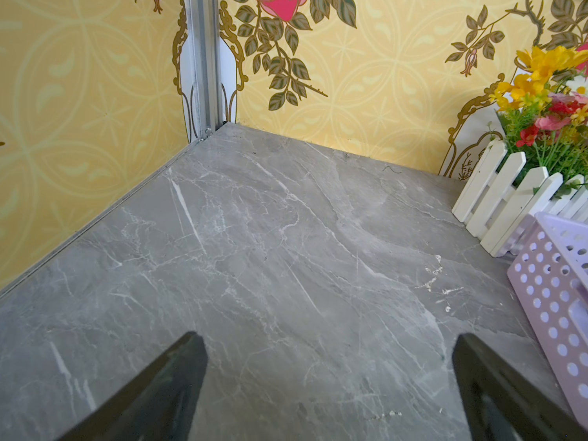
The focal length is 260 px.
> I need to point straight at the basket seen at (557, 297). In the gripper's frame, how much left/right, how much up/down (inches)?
8.2 in to the right / 3.6 in down
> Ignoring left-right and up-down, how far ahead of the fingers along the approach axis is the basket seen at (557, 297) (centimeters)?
11.1 cm
